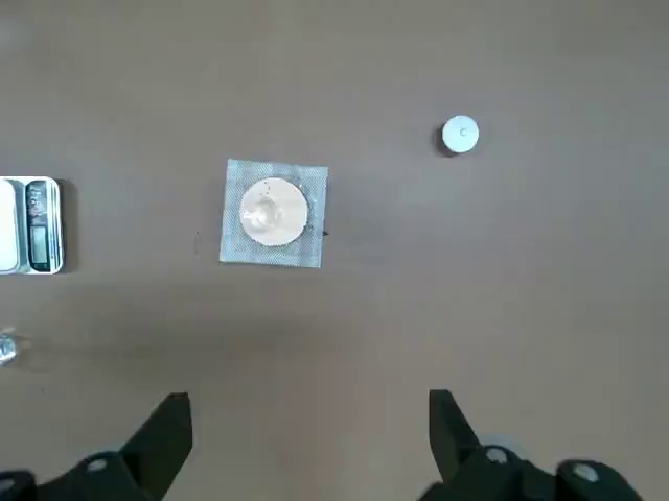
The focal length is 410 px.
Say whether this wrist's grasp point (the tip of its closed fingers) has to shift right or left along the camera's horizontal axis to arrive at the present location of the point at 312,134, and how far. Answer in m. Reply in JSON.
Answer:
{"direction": "left", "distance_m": 0.028}

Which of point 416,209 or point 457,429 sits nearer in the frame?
point 457,429

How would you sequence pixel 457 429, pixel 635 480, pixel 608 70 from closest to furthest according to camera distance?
pixel 457 429, pixel 608 70, pixel 635 480

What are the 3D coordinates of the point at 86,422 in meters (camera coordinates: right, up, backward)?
(-0.408, -0.278, -0.656)

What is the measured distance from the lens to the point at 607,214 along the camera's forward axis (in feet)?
2.019

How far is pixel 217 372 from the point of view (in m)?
0.646

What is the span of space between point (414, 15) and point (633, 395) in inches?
26.83

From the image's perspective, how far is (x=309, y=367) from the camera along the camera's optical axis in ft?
2.109

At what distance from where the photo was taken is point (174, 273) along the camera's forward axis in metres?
0.636

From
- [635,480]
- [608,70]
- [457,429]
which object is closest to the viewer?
[457,429]

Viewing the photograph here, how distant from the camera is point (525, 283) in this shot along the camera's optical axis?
626 millimetres

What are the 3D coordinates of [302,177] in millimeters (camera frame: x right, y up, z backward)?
(-41, 92, -500)

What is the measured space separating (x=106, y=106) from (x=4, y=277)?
31.7cm

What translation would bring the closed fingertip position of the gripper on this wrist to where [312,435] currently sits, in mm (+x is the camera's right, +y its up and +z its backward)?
(-30, -242, -495)

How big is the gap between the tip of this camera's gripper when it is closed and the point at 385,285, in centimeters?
48.3

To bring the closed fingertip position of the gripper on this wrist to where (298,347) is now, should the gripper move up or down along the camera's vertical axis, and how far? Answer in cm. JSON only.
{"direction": "down", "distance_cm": 9.6}

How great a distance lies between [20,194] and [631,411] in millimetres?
1004

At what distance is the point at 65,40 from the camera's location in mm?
612

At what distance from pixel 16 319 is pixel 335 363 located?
517 mm

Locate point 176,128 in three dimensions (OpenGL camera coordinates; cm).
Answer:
(-24.5, 19.0, -61.9)

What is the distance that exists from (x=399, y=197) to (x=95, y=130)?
0.481 metres

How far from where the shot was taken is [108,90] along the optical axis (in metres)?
0.617

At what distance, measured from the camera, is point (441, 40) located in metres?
0.602

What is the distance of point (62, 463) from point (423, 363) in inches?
24.20

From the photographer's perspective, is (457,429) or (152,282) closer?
(457,429)

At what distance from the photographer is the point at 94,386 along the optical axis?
25.64 inches
